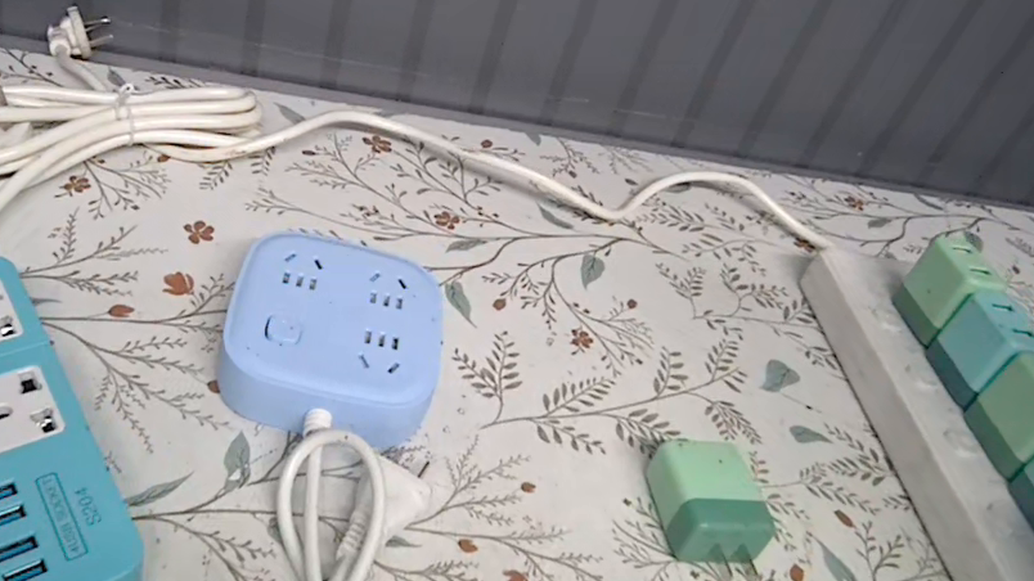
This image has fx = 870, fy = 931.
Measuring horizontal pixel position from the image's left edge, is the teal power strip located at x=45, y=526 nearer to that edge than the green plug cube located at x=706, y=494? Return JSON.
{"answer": "yes"}
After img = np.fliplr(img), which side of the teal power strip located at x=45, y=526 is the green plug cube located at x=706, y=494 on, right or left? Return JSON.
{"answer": "left"}
